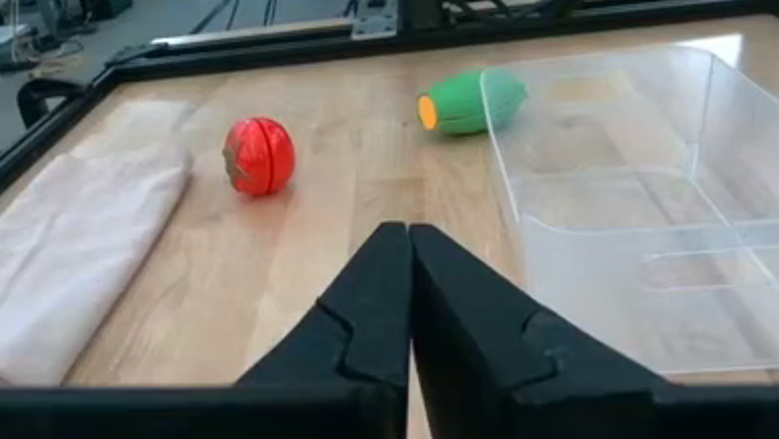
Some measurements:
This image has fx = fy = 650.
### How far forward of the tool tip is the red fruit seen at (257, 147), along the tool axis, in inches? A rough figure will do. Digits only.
13

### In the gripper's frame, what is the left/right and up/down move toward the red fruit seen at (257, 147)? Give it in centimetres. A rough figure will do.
left 8 / down 10

